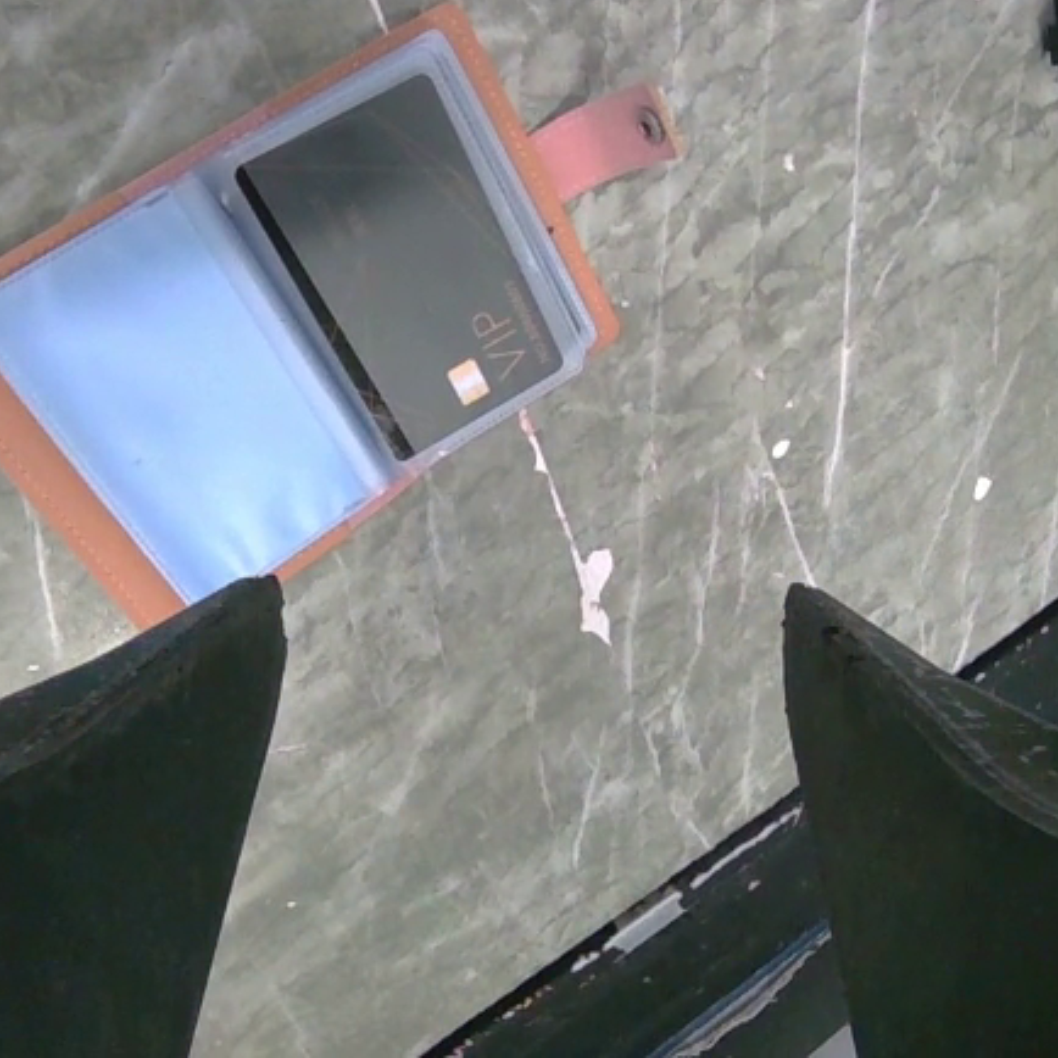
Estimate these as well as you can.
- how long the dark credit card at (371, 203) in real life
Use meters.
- Estimated 0.084 meters.
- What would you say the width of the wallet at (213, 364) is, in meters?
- I'd estimate 0.100 meters.
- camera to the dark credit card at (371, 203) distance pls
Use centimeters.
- It's about 26.2 centimeters away.
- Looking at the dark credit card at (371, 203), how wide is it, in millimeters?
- Maybe 53 millimeters.
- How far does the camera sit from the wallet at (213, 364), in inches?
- Estimated at 10.2 inches.
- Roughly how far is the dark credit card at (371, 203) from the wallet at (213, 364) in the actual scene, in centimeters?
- Close to 5.6 centimeters.
